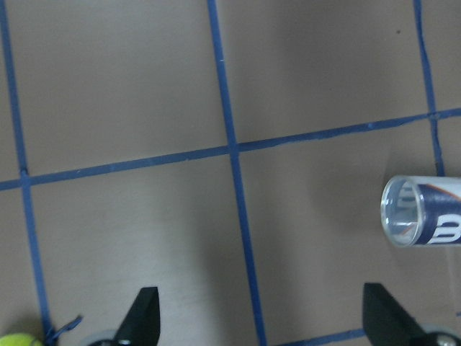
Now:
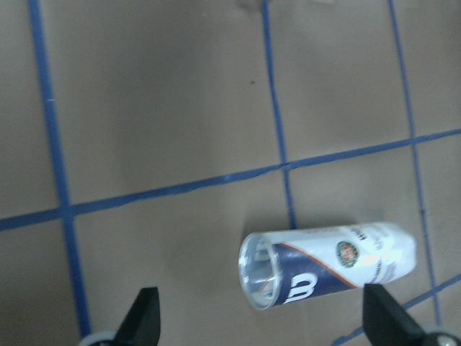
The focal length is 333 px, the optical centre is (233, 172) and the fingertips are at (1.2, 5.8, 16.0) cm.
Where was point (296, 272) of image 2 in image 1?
[442, 213]
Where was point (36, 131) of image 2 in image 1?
[211, 85]
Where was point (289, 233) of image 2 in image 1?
[437, 178]
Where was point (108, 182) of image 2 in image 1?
[264, 126]
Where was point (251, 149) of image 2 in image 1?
[396, 98]
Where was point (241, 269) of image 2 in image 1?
[383, 211]
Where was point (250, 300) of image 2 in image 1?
[390, 239]
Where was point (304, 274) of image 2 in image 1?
[451, 215]
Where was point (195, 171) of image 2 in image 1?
[339, 118]
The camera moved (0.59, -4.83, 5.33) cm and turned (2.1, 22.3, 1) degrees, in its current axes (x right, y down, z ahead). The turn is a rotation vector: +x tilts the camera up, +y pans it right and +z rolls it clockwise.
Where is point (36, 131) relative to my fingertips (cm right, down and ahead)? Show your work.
Match in image 1: (211, 85)
Lens distortion: small
With the camera's turn undone = (211, 85) rotated by (-2.1, -22.3, -1) degrees = (69, 91)
Parallax in y = 91 - 131 = -40 px
Pixels from centre = 91 - 172 = -81 px
Depth = (focal length * move down - pixels from centre * move ahead) / parallax = (333 * (-4.83) - (-81) * 5.33) / (-40) = (-1608.39 - (-431.73)) / (-40) = -1176.66 / (-40) = 29.4 cm
Right of the camera = (x - centre x) * depth / focal length = (36 - 233) * 29.4 / 333 = -17.4 cm
Down from the camera = (y - centre y) * depth / focal length = (131 - 172) * 29.4 / 333 = -3.6 cm
Offset = (right, down, depth) - fingertips = (-17.4, -3.6, 29.4) - (1.2, 5.8, 16.0) = (-18.6, -9.4, 13.4) cm
Between the fingers? no
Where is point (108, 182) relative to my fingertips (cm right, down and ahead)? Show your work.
Match in image 1: (264, 126)
Lens distortion: small
With the camera's turn undone = (264, 126) rotated by (-2.1, -22.3, -1) degrees = (131, 138)
Parallax in y = 138 - 182 = -44 px
Pixels from centre = 138 - 172 = -34 px
Depth = (focal length * move down - pixels from centre * move ahead) / parallax = (333 * (-4.83) - (-34) * 5.33) / (-44) = (-1608.39 - (-181.22)) / (-44) = -1427.17 / (-44) = 32.4 cm
Right of the camera = (x - centre x) * depth / focal length = (108 - 233) * 32.4 / 333 = -12.2 cm
Down from the camera = (y - centre y) * depth / focal length = (182 - 172) * 32.4 / 333 = 1.0 cm
Offset = (right, down, depth) - fingertips = (-12.2, 1.0, 32.4) - (1.2, 5.8, 16.0) = (-13.4, -4.8, 16.4) cm
Between the fingers? no
